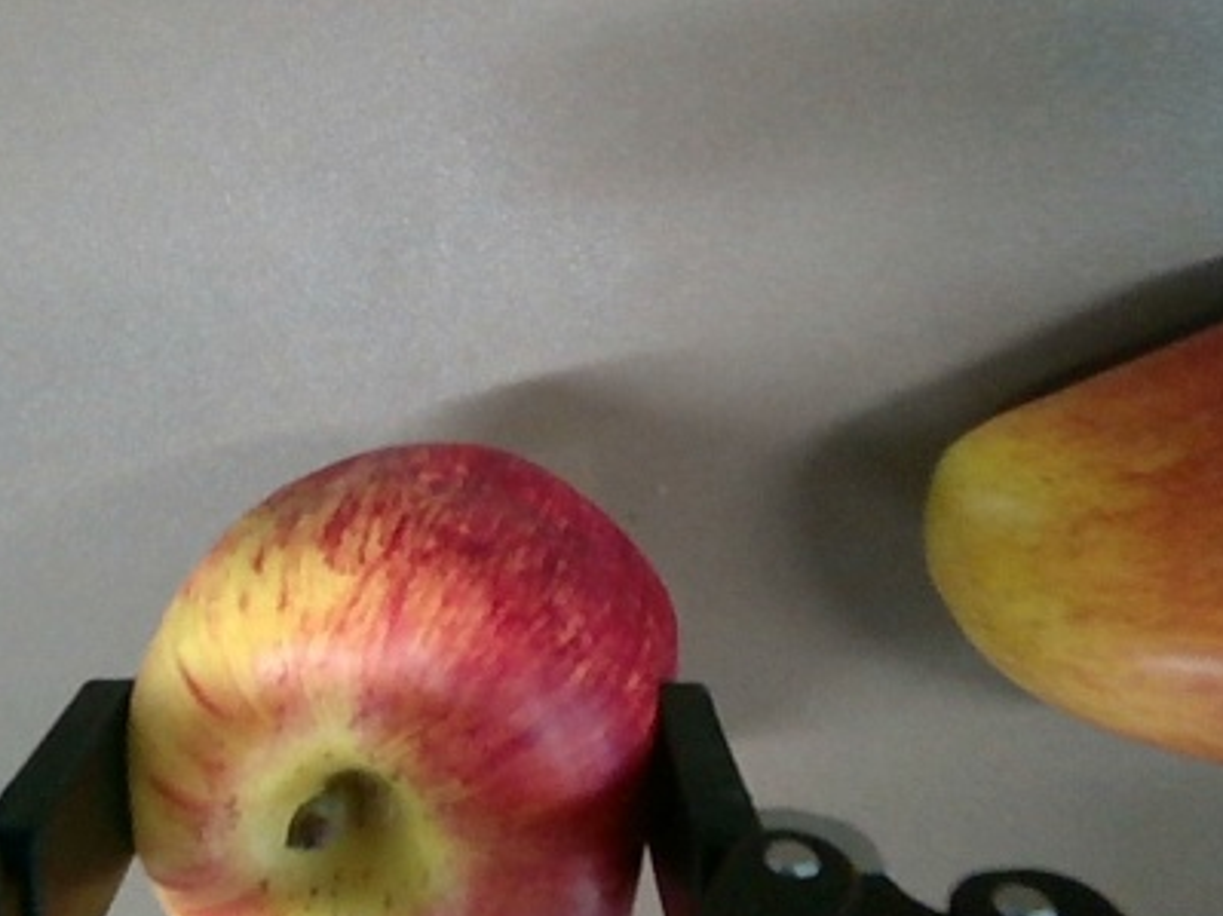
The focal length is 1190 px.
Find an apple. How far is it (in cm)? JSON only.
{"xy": [400, 693], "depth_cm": 12.9}
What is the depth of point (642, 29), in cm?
20.0
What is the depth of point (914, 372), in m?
0.198
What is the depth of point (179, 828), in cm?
13.7
